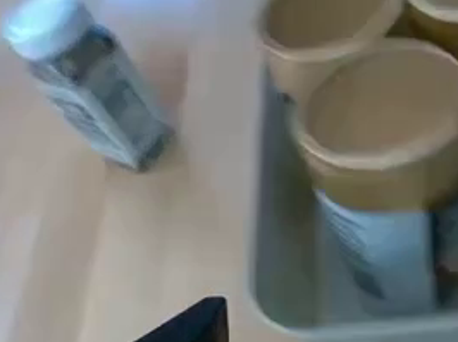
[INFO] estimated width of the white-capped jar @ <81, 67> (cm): 5.0
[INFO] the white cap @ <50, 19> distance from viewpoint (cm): 28.8
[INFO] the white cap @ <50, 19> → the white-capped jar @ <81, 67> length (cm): 2.8
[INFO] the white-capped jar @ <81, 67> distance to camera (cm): 30.2
